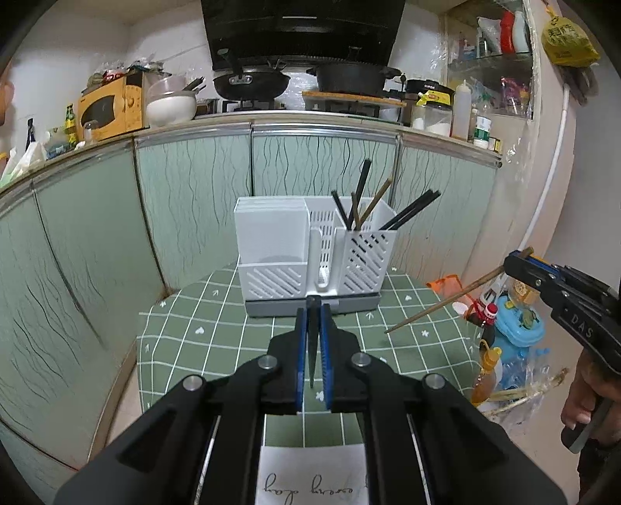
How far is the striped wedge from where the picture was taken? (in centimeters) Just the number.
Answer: Can't see any striped wedge.
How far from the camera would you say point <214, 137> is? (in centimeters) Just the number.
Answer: 62.9
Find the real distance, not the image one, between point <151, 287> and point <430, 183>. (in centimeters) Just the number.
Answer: 113.9
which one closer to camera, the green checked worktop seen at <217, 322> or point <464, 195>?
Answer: green checked worktop seen at <217, 322>
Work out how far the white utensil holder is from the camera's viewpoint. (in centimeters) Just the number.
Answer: 34.6
